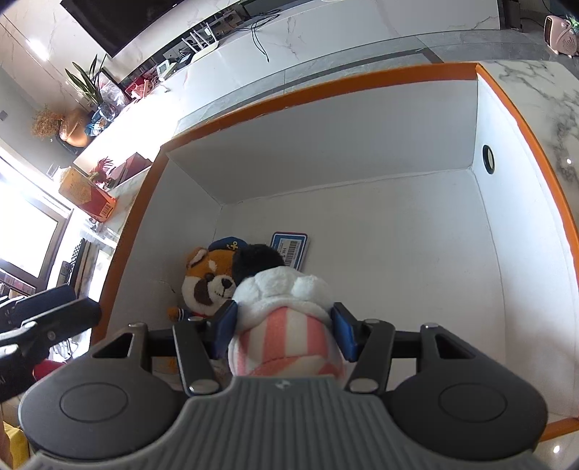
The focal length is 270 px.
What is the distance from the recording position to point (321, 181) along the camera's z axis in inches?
9.95

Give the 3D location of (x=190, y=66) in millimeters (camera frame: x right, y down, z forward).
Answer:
(-566, -1065, 1307)

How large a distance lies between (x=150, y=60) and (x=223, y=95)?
692mm

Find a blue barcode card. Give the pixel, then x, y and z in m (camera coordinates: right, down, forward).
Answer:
(291,247), at (0.007, 0.004, 0.257)

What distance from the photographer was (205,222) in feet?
0.999

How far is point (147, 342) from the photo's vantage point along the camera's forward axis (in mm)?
79

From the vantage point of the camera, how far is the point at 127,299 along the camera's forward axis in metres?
0.198

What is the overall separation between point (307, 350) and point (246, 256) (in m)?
0.076

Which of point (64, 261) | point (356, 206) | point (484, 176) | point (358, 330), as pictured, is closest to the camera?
point (358, 330)

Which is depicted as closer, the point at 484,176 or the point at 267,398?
the point at 267,398

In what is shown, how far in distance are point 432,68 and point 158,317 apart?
301 mm

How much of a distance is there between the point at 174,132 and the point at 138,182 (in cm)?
132.6

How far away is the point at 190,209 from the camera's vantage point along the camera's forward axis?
285 mm

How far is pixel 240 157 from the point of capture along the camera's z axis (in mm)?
233

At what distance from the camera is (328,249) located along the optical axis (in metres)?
0.241

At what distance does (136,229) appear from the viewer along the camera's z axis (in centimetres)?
22.4

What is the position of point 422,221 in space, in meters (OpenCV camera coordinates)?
(0.119, -0.020, 0.213)

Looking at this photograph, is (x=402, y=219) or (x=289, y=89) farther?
(x=289, y=89)

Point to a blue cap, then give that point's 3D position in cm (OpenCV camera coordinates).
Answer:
(225, 244), at (-5.7, 0.0, 26.1)
